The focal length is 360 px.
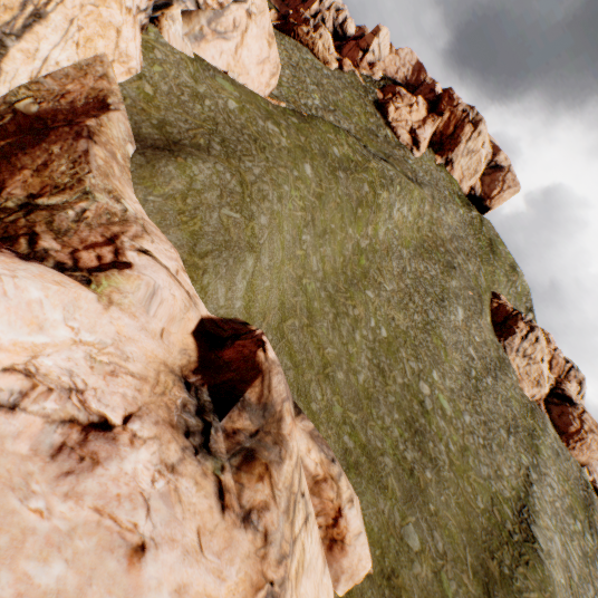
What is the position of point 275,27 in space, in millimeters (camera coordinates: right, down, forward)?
(-3916, -43676, 56283)

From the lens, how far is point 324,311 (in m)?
24.8

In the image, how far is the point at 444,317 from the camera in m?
40.5

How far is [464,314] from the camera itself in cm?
4626

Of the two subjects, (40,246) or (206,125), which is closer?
(40,246)

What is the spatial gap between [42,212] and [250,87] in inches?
962

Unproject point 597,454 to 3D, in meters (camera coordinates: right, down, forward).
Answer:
(39.51, 20.63, 50.15)

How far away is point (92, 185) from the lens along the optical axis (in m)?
12.2

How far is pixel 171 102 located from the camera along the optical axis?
64.4ft

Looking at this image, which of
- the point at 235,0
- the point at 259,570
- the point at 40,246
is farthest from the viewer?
the point at 235,0

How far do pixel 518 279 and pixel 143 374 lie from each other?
79057 mm

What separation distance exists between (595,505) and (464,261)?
3354cm

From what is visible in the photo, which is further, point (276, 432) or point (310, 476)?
point (310, 476)

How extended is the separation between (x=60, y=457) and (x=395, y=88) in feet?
250

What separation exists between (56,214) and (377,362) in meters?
22.7

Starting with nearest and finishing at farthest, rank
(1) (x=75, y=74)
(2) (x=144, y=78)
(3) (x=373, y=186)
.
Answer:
(1) (x=75, y=74), (2) (x=144, y=78), (3) (x=373, y=186)

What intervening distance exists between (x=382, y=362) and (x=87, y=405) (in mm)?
23009

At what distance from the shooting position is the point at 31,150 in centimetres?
1193

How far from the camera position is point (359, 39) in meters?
69.7

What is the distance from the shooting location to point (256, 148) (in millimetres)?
22516

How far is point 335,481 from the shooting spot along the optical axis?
1425 centimetres

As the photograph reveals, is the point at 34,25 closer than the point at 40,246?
No

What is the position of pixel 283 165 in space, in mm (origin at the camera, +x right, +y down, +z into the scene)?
(-1057, -9077, 24062)
